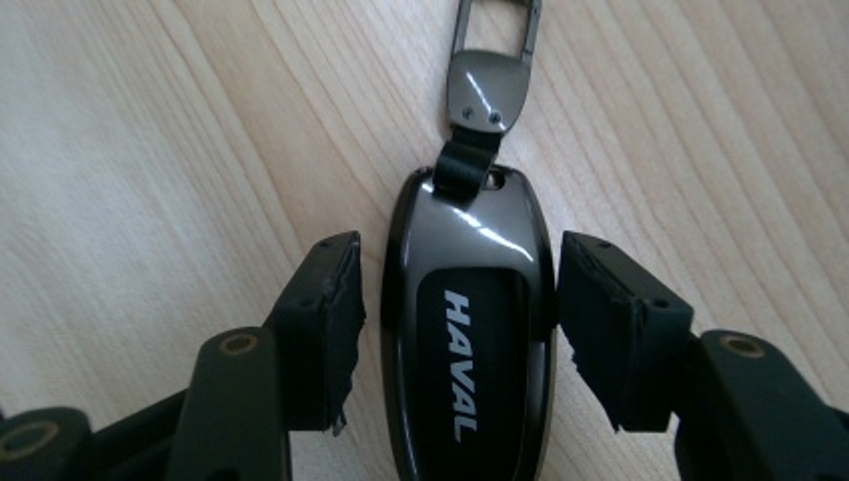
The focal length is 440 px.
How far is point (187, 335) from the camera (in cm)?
11.3
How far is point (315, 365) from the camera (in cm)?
6.9
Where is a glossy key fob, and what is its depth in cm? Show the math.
Position in the image: (467, 335)
Edge pixels: (383, 322), (555, 322)
Size in pixels = 555 − 383 = 172 px
Real size ≈ 3.4 cm
Depth = focal length × real size / size in pixels = 440 × 3.4 / 172 = 8.7 cm
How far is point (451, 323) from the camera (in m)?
0.084
